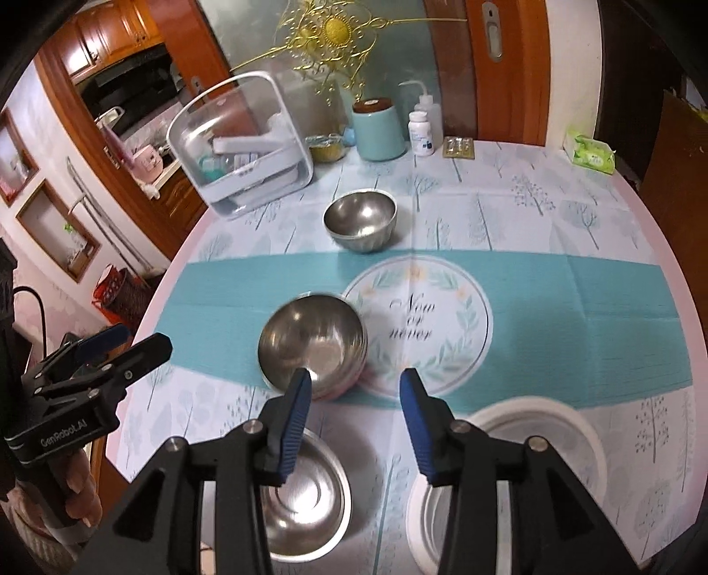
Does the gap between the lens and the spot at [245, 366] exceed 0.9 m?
nope

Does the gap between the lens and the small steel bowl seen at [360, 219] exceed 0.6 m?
nope

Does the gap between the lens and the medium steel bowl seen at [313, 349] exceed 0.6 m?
nope

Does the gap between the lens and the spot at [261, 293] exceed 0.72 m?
nope

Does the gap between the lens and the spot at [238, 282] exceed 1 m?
nope

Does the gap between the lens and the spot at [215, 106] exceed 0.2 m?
yep

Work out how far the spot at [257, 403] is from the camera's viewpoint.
0.318 m

